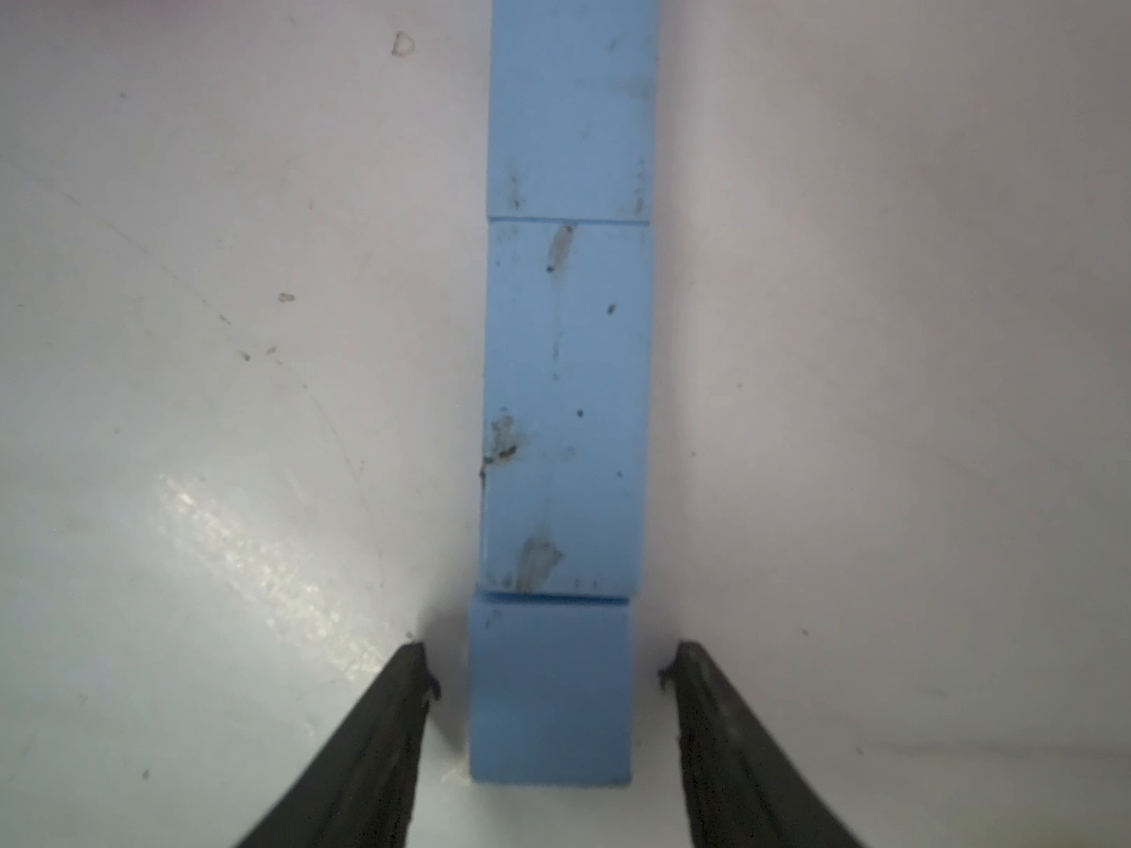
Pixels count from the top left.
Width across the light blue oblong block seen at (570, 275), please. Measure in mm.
About 28 mm.

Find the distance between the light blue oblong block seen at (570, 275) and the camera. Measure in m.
About 0.08 m from the camera.

